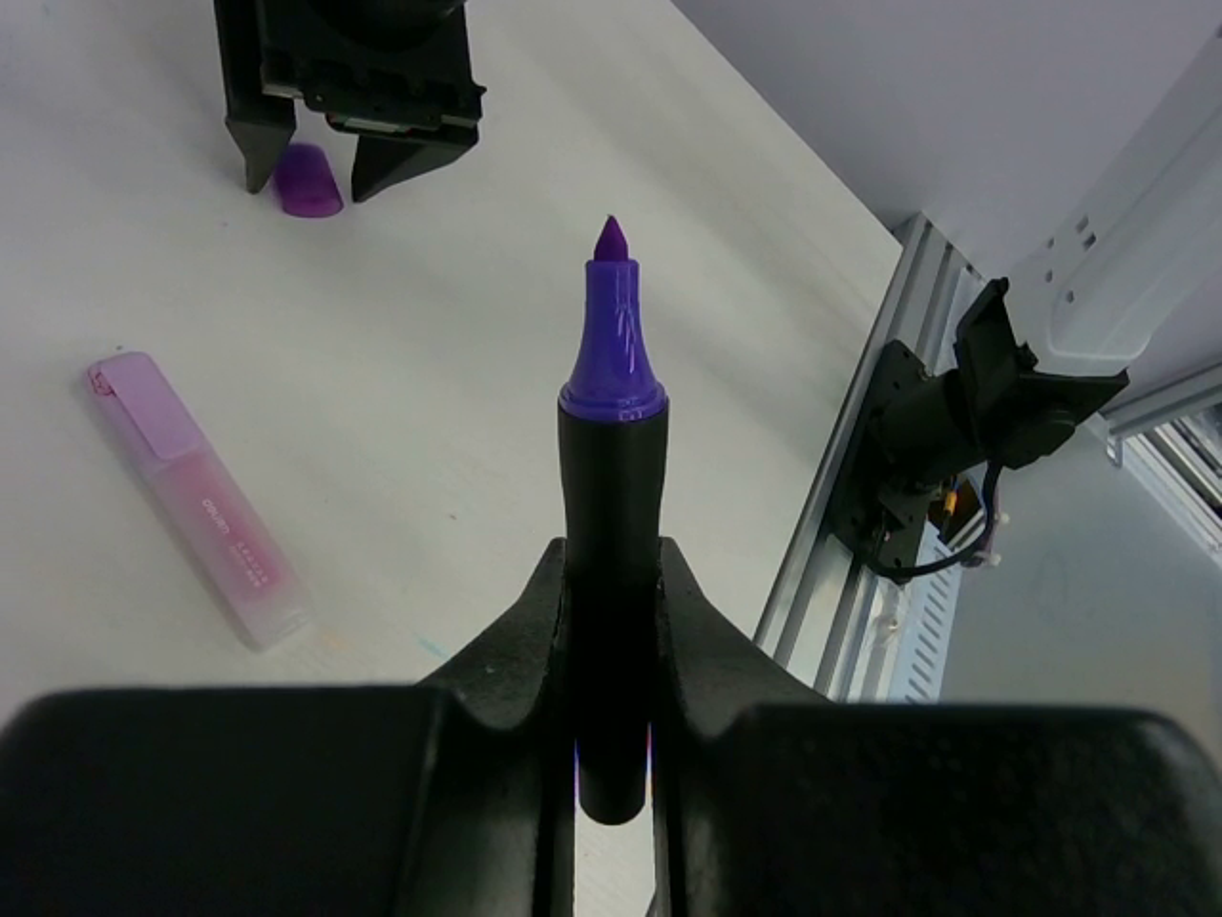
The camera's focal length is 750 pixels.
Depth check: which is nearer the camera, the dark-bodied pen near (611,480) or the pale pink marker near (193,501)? The dark-bodied pen, I think.
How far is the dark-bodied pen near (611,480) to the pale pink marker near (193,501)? The distance is about 21.1 centimetres.
